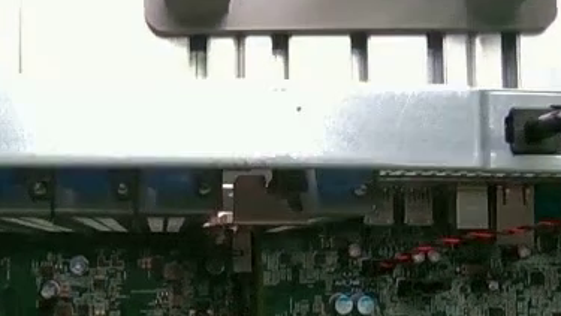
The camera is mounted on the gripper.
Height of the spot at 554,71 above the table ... 0.0 centimeters.
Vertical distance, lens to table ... 28.0 centimeters.
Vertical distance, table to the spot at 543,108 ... 17.3 centimeters.
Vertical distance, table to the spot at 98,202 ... 13.2 centimeters.
